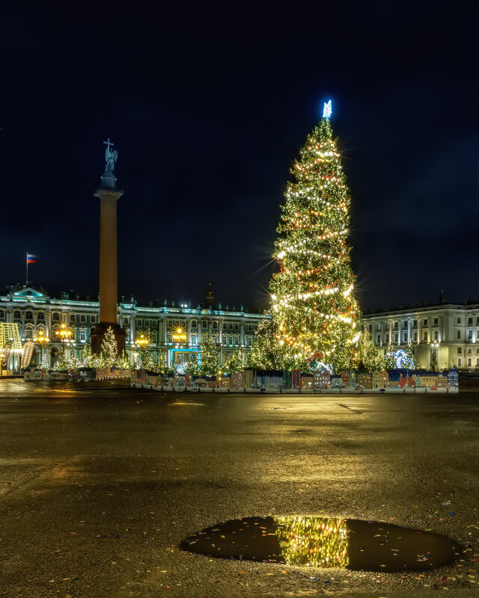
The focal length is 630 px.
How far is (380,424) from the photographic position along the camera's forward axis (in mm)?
17094

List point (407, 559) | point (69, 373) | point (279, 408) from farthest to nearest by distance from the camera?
1. point (69, 373)
2. point (279, 408)
3. point (407, 559)

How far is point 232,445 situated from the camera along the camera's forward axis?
501 inches

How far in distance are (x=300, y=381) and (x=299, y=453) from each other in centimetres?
2406

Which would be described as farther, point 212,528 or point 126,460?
point 126,460

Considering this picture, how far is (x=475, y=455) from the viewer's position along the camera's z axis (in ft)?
37.3

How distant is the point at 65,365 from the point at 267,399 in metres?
46.1

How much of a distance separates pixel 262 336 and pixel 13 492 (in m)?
32.8

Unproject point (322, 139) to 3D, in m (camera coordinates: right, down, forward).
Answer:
(4.94, -9.45, 37.31)

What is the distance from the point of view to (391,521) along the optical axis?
6.88 metres

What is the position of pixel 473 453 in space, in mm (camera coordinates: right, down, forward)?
(4319, 2854, 11648)

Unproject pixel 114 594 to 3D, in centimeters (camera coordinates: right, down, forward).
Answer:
(-96, 228, 486)

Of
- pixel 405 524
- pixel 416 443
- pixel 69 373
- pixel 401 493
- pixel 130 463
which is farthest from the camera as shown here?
pixel 69 373

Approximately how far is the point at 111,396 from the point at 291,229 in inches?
563

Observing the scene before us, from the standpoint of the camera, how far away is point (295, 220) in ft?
121

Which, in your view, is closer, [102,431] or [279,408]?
[102,431]

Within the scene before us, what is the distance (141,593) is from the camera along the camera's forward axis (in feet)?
16.0

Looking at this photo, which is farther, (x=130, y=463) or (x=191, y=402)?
(x=191, y=402)

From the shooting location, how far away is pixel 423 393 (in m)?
35.1

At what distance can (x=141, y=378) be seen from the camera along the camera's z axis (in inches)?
1646

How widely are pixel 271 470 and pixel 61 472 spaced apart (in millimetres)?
3265

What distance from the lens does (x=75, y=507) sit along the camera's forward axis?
756 cm

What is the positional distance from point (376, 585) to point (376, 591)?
124 millimetres
